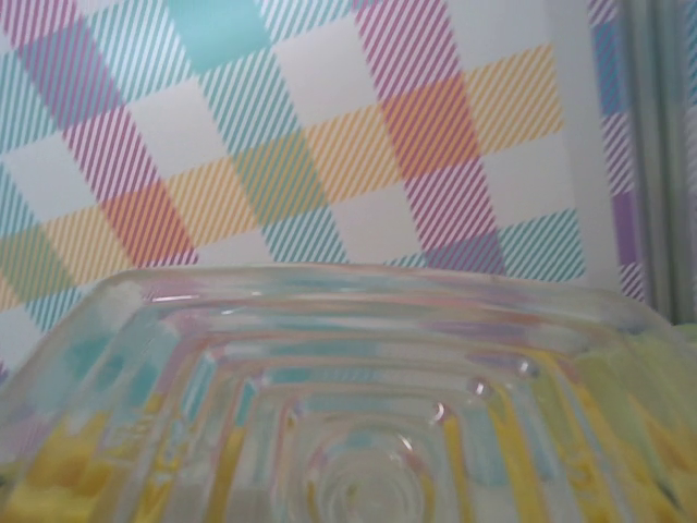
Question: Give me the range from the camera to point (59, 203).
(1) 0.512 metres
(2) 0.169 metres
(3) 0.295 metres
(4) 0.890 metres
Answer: (1)

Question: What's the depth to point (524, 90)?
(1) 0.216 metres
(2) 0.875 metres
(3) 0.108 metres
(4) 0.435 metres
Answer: (4)

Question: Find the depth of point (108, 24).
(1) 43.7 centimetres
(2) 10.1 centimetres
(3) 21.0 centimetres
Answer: (1)

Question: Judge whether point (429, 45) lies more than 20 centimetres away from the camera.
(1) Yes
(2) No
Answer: (1)

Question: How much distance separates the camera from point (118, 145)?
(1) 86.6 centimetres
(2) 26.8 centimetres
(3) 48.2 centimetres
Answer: (3)

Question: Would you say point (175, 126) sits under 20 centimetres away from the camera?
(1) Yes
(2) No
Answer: (2)

